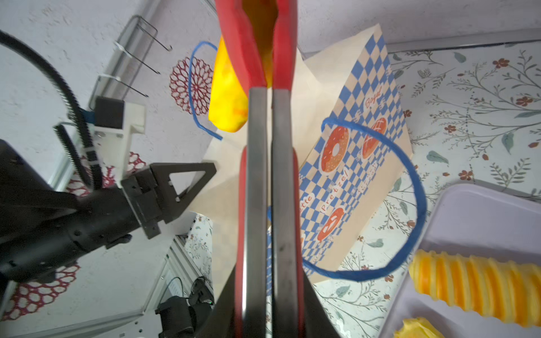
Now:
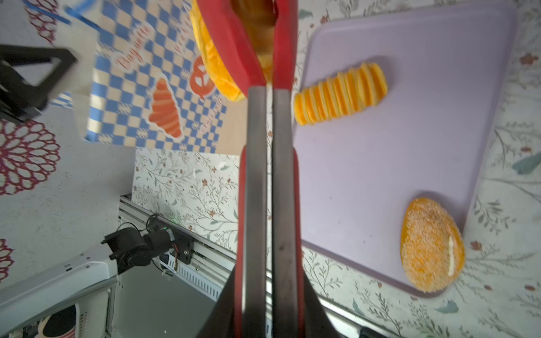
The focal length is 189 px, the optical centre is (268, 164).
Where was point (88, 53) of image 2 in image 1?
[229, 168]
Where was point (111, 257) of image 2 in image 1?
[160, 336]
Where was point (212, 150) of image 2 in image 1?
hidden
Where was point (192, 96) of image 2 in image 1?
[316, 242]
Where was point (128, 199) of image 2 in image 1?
[181, 242]
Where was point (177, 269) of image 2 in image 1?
out of view
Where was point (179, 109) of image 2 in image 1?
hidden
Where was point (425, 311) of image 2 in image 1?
out of view
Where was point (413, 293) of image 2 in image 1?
out of view
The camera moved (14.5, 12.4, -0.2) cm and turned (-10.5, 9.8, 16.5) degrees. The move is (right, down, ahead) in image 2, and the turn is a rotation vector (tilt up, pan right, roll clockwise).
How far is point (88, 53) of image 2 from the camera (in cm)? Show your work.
Same point in image 1: (229, 168)
Lens distortion: small, but non-square pixels can throw off triangulation
Estimated depth: about 26.4 cm
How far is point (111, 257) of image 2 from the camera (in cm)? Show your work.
Same point in image 1: (160, 336)
Lens distortion: small, but non-square pixels can throw off triangulation
Estimated depth: about 40.1 cm
